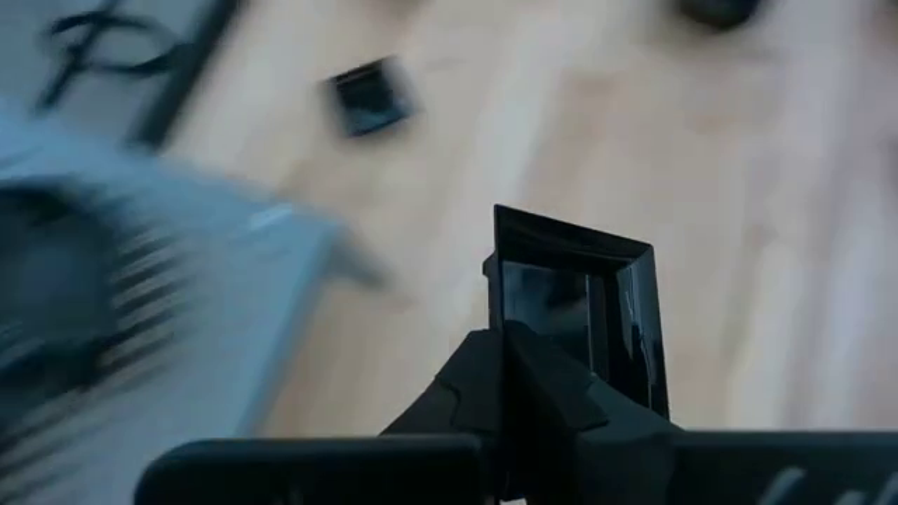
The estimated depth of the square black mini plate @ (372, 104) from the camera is 39 cm.
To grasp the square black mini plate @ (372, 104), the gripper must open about 6 cm.
